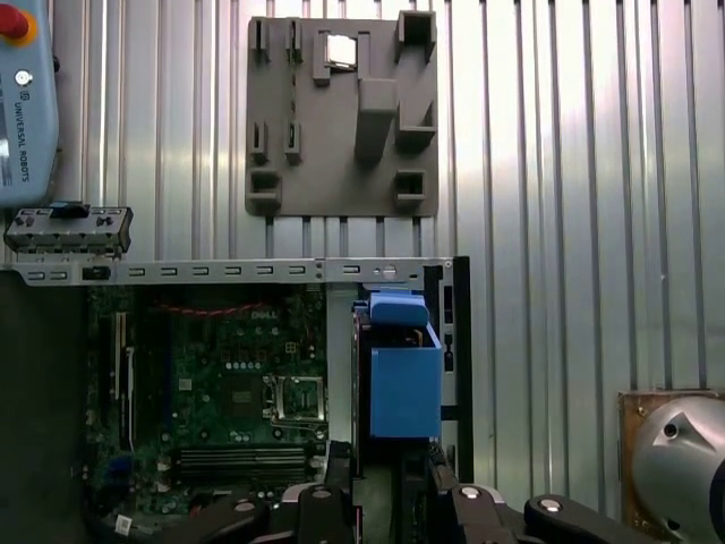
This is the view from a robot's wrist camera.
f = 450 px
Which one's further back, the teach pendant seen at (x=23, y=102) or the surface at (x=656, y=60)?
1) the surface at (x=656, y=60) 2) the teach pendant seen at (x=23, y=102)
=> 1
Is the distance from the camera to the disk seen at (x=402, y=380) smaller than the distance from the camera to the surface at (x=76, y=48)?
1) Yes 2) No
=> 1
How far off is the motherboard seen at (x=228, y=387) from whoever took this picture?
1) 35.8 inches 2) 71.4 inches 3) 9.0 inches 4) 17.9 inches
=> 4
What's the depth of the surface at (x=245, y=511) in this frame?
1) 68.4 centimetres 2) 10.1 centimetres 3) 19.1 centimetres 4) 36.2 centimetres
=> 2
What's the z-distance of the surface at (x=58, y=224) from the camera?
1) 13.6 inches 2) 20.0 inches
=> 1
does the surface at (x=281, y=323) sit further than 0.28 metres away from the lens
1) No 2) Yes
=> 2
